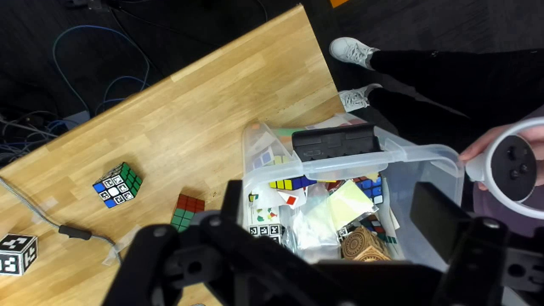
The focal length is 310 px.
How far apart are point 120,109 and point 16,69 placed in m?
0.964

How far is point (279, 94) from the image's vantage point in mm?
615

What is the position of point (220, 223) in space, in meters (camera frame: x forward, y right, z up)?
(0.114, -0.019, -0.025)

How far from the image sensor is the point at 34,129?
1.252 metres

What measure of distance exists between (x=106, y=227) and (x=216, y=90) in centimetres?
37.3

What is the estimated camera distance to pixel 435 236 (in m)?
0.139

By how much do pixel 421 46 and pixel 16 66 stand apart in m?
1.642

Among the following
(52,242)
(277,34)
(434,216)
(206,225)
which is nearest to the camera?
(206,225)

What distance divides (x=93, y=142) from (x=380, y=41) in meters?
1.190

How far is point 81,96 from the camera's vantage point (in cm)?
127.2

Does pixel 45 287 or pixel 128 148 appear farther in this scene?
pixel 45 287

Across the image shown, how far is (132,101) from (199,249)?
1.740 ft

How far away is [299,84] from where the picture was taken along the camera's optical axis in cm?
61.6

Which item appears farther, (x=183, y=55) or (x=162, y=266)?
(x=183, y=55)

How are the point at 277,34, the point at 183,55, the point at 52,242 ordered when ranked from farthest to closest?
the point at 183,55, the point at 52,242, the point at 277,34

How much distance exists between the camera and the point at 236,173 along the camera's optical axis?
2.159ft

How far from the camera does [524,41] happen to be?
4.658ft

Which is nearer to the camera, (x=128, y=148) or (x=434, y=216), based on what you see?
(x=434, y=216)

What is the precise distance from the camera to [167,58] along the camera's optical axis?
126.3 centimetres

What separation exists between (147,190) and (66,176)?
151 mm

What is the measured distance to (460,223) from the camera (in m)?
0.125

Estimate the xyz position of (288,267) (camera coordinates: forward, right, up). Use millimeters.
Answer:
(85, 4, -31)

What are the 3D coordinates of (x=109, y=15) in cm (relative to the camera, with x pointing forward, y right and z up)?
(117.7, -61.4, 52.4)
